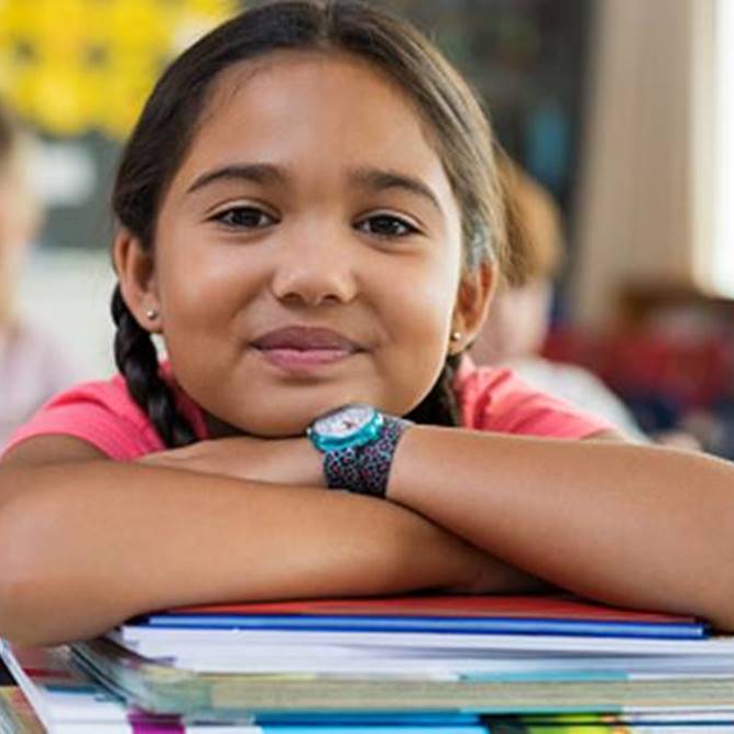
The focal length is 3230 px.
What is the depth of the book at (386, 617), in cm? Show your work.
Edge pixels: (131, 620), (711, 635)
Physical size ≈ 20.1 cm
Size in pixels = √((711 - 131)² + (635 - 620)²) = 580 px
Distance = focal length × physical size / size in pixels = 3230 × 20.1 / 580 = 111.9 cm
